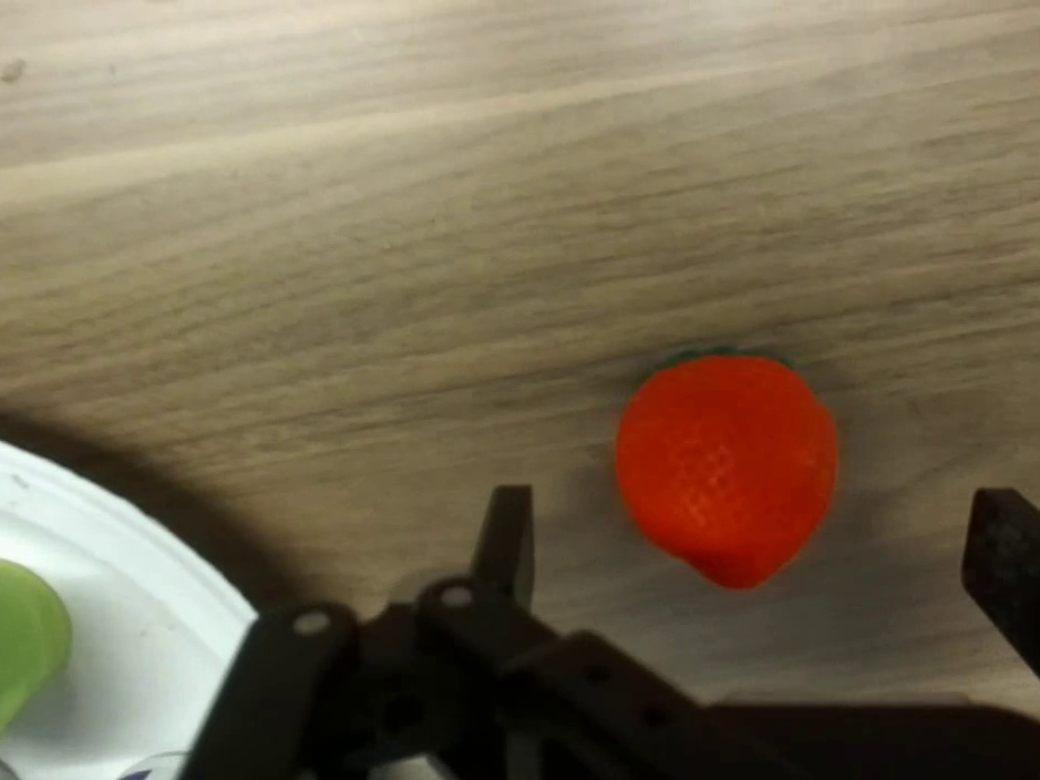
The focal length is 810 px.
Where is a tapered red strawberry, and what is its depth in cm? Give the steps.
Pixel: (724, 459)
Edges: (636, 391), (818, 528)
Apparent size = √((818 − 636)² + (528 − 391)²) = 228 px
Actual size ≈ 4.4 cm
Depth = focal length × actual size / apparent size = 810 × 4.4 / 228 = 15.6 cm
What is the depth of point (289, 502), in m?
0.199
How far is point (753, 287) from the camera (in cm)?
18.3
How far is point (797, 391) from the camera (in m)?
0.160
